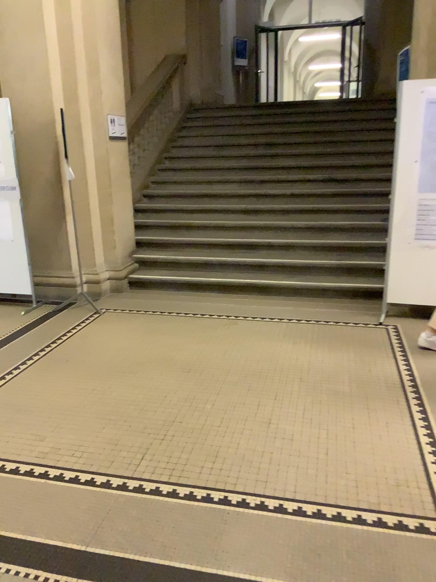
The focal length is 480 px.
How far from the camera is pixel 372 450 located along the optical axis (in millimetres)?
2402

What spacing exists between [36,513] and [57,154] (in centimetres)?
351

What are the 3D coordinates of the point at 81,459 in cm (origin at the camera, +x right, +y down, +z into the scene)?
(-67, 86, 238)

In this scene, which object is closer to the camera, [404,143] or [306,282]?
[404,143]

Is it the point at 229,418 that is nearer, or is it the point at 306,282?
the point at 229,418

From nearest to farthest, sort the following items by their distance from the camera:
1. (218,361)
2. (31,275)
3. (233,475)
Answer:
(233,475) < (218,361) < (31,275)

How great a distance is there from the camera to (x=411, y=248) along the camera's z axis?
4.06 meters

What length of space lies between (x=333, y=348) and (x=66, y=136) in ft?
10.6

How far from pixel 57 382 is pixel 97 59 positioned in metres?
3.36

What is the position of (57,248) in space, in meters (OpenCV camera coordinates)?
(-1.62, -0.37, 4.91)

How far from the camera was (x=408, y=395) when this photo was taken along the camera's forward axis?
2.93m

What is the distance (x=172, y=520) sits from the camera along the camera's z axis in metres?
1.98

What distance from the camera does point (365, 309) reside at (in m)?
4.44

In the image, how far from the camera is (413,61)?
4.20 m

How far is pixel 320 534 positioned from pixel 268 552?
0.74 feet

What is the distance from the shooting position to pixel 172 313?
14.7 ft

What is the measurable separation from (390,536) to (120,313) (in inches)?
124

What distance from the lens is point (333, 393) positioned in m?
2.97

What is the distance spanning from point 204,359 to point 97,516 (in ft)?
5.27

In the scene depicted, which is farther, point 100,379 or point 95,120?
point 95,120

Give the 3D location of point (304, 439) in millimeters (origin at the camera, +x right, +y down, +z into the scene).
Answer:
(453, 799, 2514)

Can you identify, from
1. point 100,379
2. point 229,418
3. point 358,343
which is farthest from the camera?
point 358,343

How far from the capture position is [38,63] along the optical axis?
14.6ft
